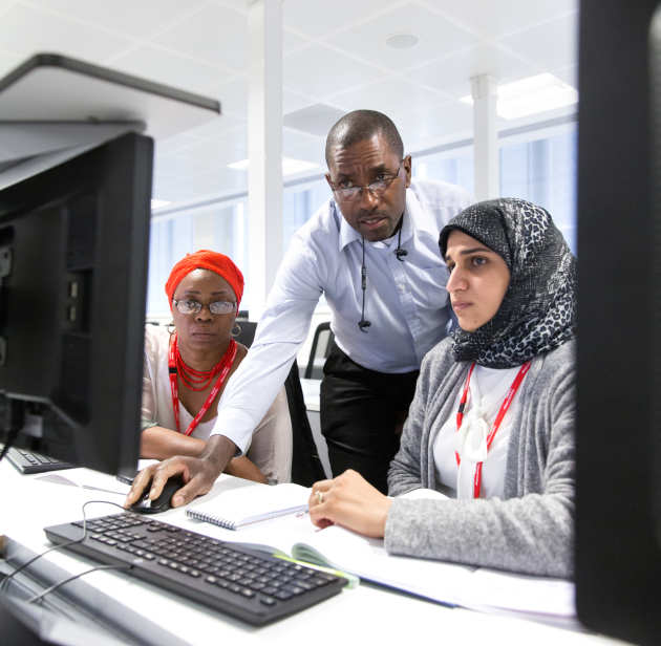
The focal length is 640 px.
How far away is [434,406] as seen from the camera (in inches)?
48.3

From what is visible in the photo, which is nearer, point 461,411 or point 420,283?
point 461,411

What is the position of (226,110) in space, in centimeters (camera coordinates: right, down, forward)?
(-78, -158, 477)

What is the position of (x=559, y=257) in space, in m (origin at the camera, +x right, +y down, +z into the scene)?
(0.41, -0.12, 1.15)

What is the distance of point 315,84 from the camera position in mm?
4352

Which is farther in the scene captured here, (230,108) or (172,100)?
(230,108)

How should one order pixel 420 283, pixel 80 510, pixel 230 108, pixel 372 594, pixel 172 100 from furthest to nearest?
pixel 230 108 → pixel 420 283 → pixel 80 510 → pixel 372 594 → pixel 172 100

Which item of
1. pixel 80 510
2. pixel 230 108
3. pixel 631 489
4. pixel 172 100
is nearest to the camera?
pixel 631 489

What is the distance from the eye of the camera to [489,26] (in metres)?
3.67

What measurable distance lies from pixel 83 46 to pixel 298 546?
149 inches

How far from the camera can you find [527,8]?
3.47 m

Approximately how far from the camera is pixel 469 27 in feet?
12.1

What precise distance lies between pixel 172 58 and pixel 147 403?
3007 mm

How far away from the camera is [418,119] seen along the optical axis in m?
5.10

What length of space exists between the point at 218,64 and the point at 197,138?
4.98 feet

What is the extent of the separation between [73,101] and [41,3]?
128 inches

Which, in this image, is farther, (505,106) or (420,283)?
(505,106)

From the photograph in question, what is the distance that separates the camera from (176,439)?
4.65 feet

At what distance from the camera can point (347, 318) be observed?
168 cm

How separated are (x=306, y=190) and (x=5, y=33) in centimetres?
378

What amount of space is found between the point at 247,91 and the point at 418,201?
3159 millimetres

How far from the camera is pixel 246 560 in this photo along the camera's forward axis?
0.71 metres

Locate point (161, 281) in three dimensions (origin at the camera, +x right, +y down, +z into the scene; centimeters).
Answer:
(-226, -55, 855)
